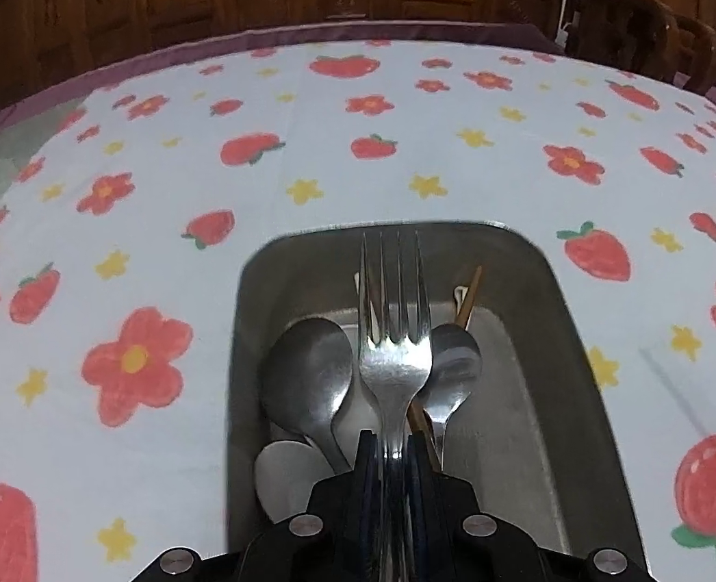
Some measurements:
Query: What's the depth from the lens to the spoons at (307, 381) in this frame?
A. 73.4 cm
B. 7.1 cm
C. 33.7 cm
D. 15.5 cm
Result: D. 15.5 cm
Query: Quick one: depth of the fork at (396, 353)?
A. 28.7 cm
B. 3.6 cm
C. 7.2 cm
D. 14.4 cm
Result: D. 14.4 cm
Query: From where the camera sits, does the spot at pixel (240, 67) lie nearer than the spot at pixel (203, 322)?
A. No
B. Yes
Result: A. No
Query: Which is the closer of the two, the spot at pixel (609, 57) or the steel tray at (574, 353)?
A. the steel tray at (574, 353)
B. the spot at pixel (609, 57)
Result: A. the steel tray at (574, 353)
